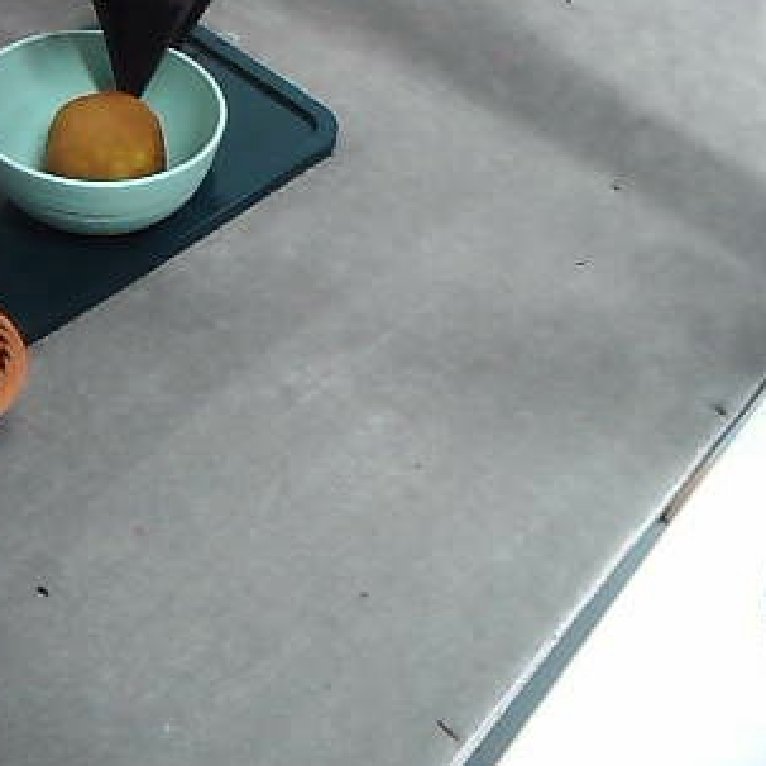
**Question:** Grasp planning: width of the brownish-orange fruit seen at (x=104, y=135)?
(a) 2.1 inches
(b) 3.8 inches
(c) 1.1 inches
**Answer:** a

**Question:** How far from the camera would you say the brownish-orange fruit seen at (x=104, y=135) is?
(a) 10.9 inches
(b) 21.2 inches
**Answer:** b

